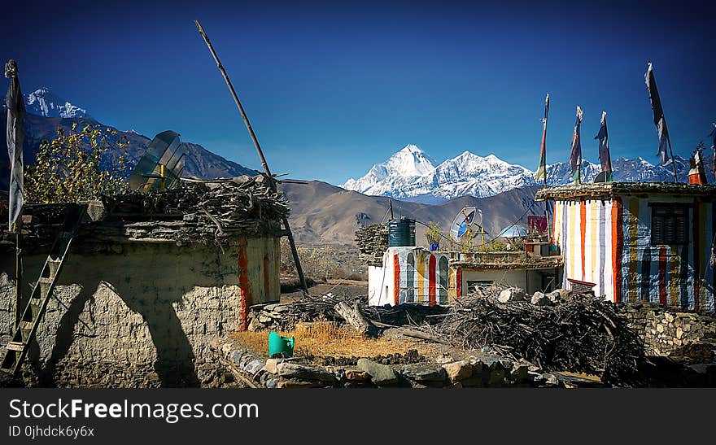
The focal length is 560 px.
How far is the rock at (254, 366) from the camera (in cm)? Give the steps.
Edge pixels: (246, 371), (264, 360)
True span ≈ 27.1 cm
Apparent span = √((264 − 246)² + (371 − 360)²) = 21 px
Depth = focal length × true span ÷ apparent span = 560 × 27.1 ÷ 21 = 722.7 cm
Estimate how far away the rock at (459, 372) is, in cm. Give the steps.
Edge pixels: (447, 374), (472, 367)
True span ≈ 32.3 cm
Apparent span = √((472 − 447)² + (374 − 367)²) = 26 px
Depth = focal length × true span ÷ apparent span = 560 × 32.3 ÷ 26 = 695.7 cm
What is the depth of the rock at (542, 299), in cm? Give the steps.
Edge pixels: (530, 299), (552, 301)
True span ≈ 34.9 cm
Apparent span = √((552 − 530)² + (301 − 299)²) = 22 px
Depth = focal length × true span ÷ apparent span = 560 × 34.9 ÷ 22 = 888.4 cm
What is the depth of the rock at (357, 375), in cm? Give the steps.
Edge pixels: (344, 374), (369, 377)
True span ≈ 29.6 cm
Apparent span = √((369 − 344)² + (377 − 374)²) = 25 px
Depth = focal length × true span ÷ apparent span = 560 × 29.6 ÷ 25 = 663.0 cm
